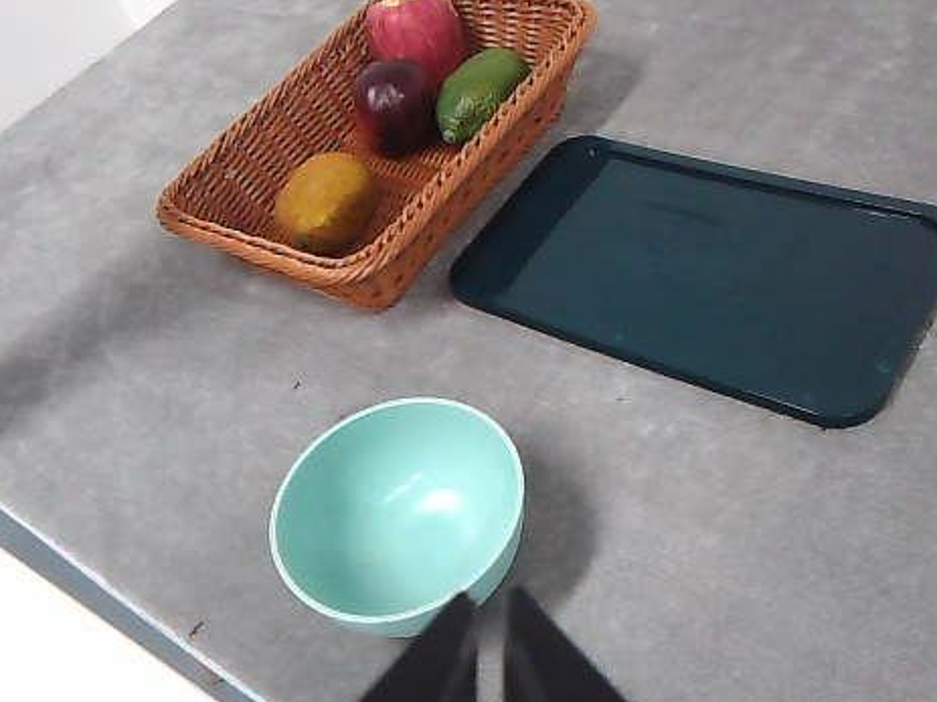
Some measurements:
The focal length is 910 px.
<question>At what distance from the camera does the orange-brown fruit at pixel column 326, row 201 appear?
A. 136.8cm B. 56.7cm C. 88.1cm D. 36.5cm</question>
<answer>B</answer>
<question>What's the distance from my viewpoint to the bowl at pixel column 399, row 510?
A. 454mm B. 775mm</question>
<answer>A</answer>
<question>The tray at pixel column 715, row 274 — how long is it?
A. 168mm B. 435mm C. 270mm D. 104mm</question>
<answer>C</answer>
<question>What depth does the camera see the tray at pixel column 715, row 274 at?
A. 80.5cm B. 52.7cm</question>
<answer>B</answer>
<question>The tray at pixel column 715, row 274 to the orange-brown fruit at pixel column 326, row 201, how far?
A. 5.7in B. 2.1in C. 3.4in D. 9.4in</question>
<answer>D</answer>
